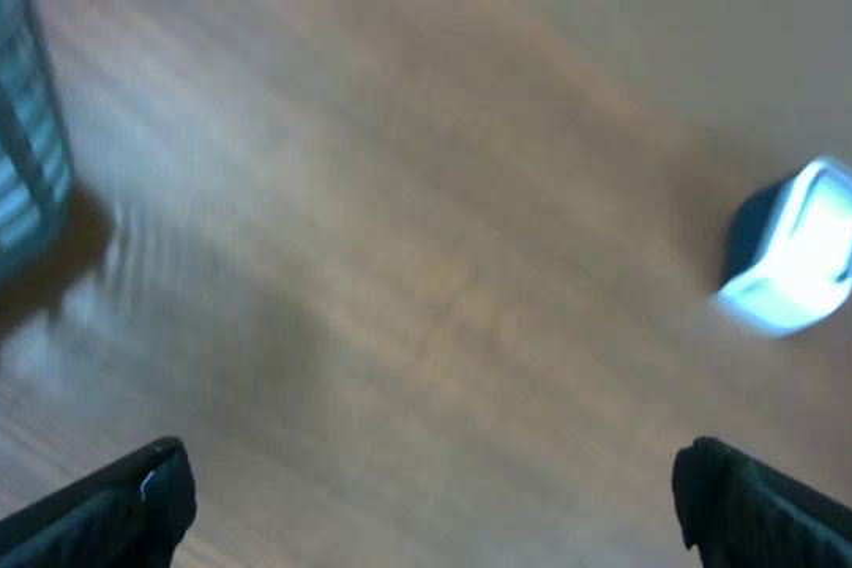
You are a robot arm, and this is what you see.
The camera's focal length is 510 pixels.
> Along the gripper's pointing direction, how far is the fingertip plane from the grey plastic basket at pixel (3,156)?
12.4 centimeters
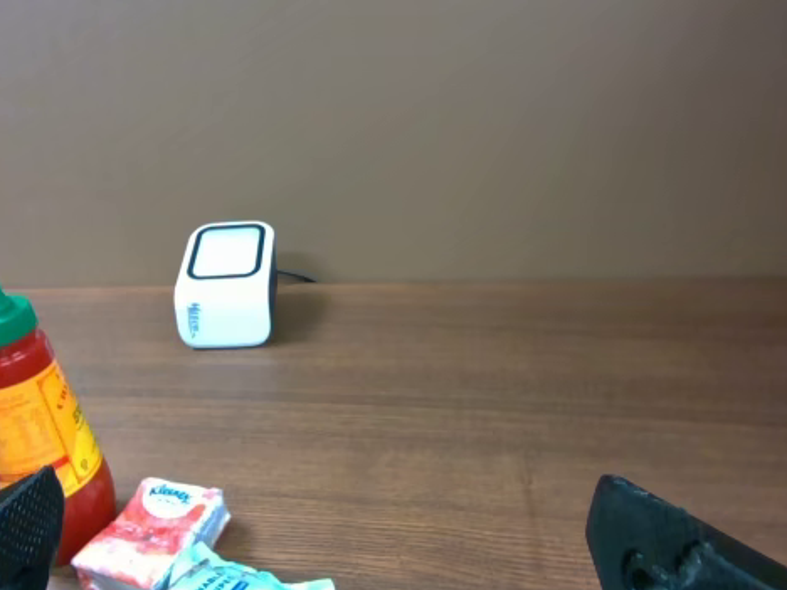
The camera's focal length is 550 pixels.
> Along the gripper's pointing direction, how far is the fingertip plane from the sauce bottle at pixel (26,419)?
14.5 centimeters
